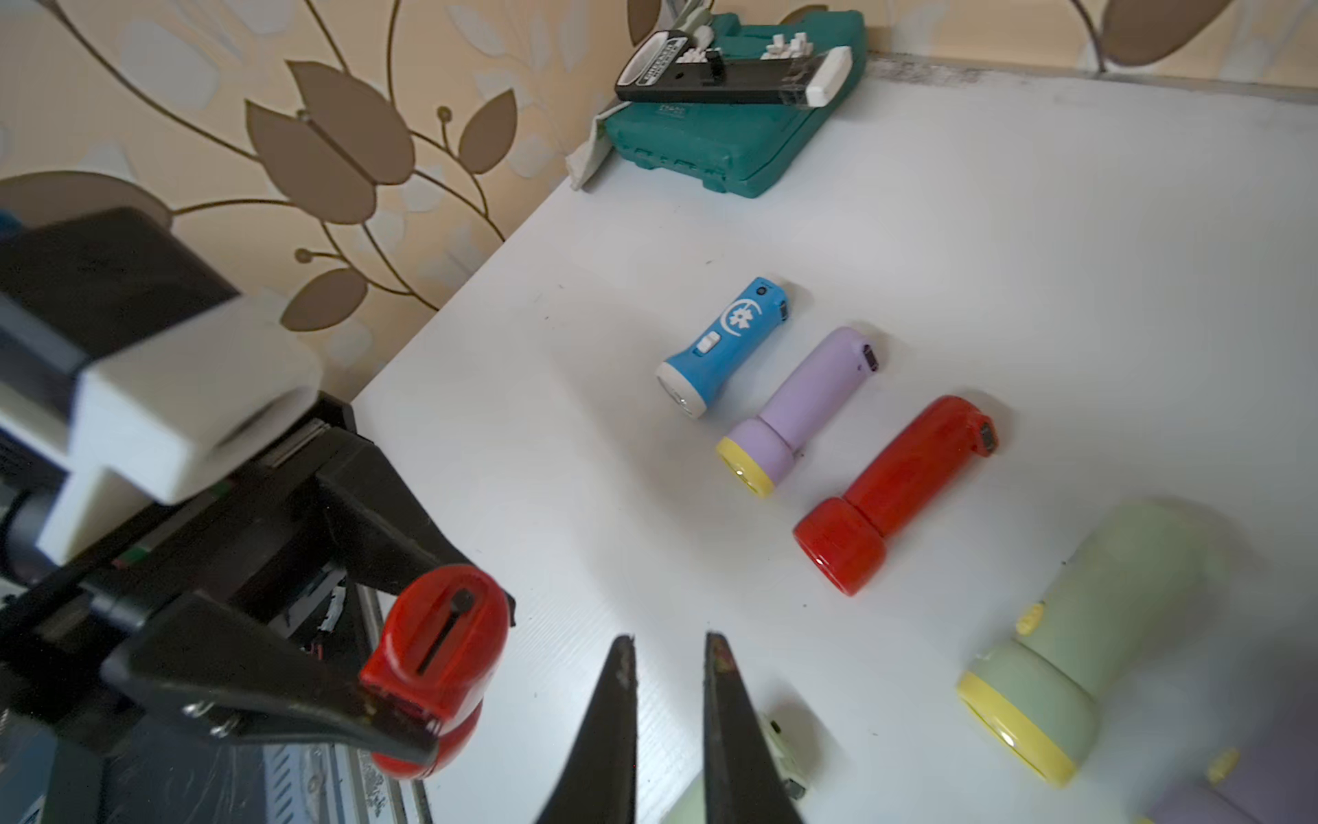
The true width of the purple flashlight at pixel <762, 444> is 4 cm.
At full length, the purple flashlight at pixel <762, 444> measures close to 12 cm.
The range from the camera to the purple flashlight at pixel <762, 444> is 29 cm.
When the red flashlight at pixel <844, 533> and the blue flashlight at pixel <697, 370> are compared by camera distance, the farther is the blue flashlight.
